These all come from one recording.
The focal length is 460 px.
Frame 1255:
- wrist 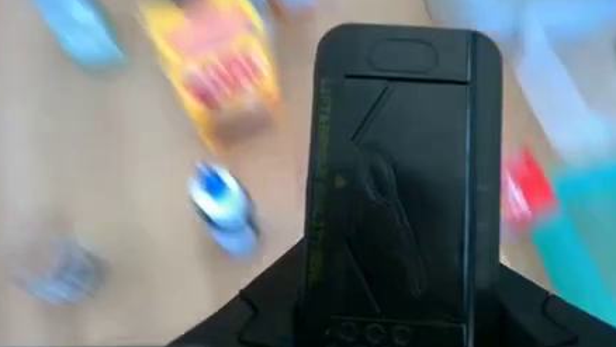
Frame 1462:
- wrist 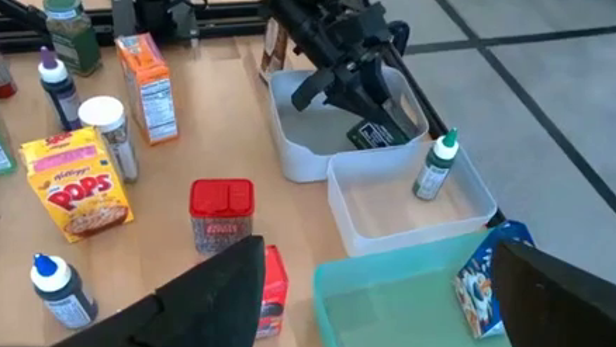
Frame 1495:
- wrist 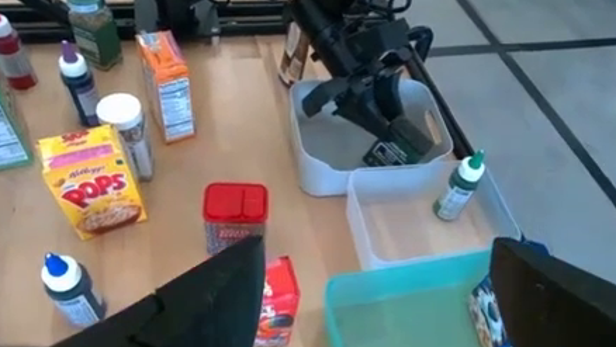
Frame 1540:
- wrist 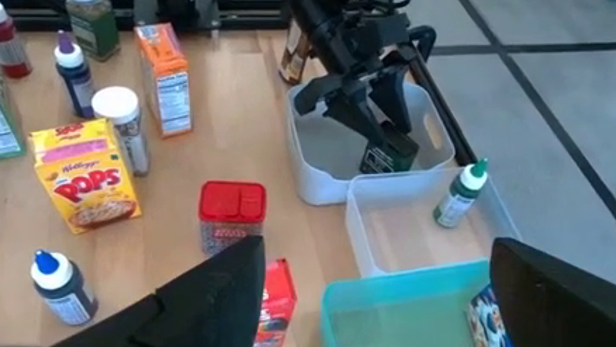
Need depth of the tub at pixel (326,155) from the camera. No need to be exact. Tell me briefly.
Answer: It's roughly 62 centimeters from the lens.
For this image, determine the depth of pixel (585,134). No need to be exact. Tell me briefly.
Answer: The depth is 205 centimeters.
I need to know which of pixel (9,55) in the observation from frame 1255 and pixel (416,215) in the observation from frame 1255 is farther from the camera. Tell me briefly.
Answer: Pixel (9,55) in the observation from frame 1255.
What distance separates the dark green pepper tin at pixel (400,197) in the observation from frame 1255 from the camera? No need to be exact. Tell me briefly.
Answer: 7 centimeters, roughly.
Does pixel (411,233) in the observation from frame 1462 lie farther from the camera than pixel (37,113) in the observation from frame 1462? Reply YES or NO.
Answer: NO.
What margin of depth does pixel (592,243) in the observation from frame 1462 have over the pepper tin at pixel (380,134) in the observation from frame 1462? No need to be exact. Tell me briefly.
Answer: 104 centimeters.
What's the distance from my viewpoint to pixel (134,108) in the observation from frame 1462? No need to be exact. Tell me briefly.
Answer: The camera is 62 centimeters from pixel (134,108) in the observation from frame 1462.
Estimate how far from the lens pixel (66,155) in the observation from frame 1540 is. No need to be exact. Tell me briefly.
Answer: Roughly 43 centimeters.
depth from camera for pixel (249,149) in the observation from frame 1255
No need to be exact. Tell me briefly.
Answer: About 41 centimeters from the camera.
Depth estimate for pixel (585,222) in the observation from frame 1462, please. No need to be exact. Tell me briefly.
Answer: Pixel (585,222) in the observation from frame 1462 sits about 171 centimeters away.
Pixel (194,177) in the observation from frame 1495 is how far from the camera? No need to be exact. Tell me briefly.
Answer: Looks like 59 centimeters.
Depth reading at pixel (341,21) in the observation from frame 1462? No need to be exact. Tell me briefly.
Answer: Looks like 54 centimeters.
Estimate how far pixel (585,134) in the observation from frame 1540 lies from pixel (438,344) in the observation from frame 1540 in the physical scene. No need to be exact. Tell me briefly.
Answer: 198 centimeters or so.
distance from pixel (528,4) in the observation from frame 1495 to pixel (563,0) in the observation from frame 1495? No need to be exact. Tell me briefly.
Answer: About 29 centimeters.
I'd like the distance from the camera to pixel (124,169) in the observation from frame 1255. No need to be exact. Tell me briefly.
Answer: That's 40 centimeters.
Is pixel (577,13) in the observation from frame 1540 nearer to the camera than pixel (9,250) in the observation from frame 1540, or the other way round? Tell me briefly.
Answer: The nearer one is pixel (9,250) in the observation from frame 1540.
